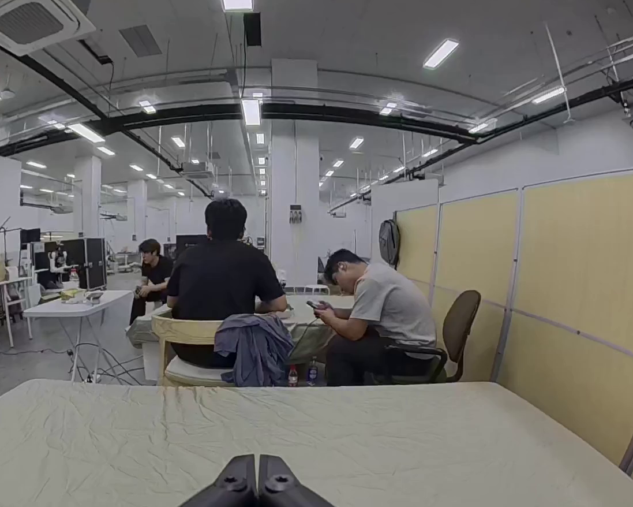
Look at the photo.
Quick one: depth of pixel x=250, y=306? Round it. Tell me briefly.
Approximately 1.4 m.

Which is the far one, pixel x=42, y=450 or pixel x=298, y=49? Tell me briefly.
Farther: pixel x=298, y=49

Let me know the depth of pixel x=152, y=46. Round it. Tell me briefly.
Somewhere near 5.4 m.

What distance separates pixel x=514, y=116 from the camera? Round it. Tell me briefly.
The camera is 6.4 m from pixel x=514, y=116.

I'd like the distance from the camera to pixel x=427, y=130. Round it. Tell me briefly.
6.7 m, roughly.

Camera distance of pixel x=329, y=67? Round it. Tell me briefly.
That's 7.0 m.

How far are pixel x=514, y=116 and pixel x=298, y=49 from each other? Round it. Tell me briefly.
4.9 m

